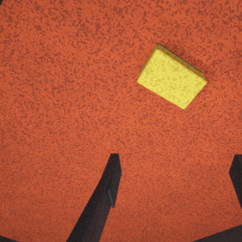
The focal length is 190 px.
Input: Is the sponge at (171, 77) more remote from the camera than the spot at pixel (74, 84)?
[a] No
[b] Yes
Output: a
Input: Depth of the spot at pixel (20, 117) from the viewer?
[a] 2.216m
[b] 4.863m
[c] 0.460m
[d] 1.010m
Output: c
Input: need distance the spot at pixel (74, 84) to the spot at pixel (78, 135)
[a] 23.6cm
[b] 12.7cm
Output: b
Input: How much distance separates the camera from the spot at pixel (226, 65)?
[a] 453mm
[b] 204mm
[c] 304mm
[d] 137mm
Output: c
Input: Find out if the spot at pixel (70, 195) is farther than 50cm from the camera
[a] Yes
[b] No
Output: a
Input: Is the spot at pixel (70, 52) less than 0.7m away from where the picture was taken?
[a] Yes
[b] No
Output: a
